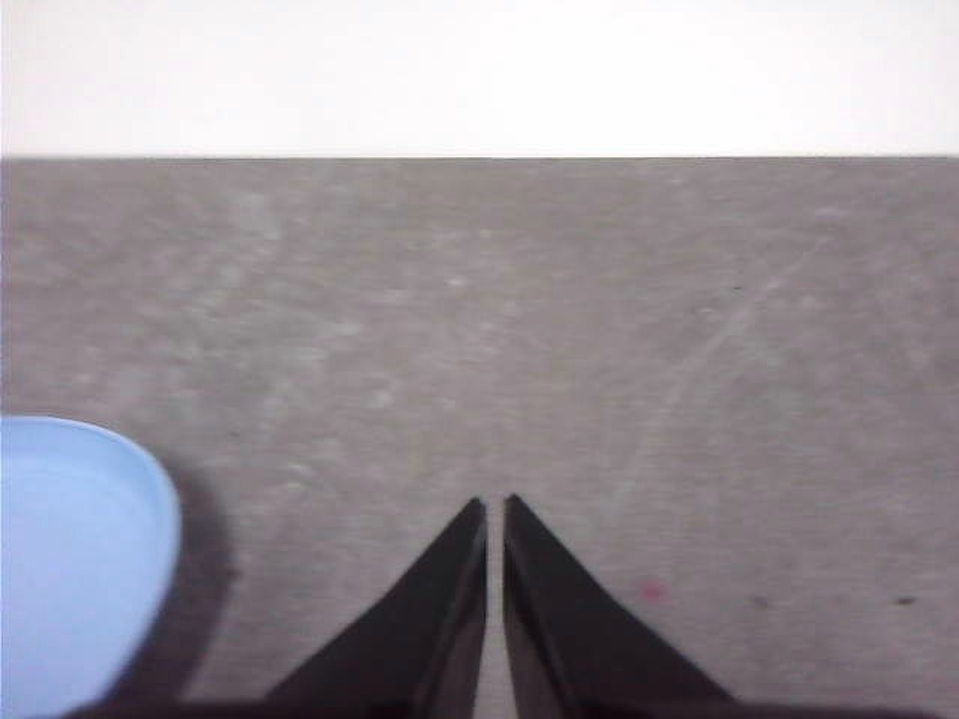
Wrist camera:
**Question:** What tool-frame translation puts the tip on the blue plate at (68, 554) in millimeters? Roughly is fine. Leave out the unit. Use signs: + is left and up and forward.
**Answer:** (165, -94, 114)

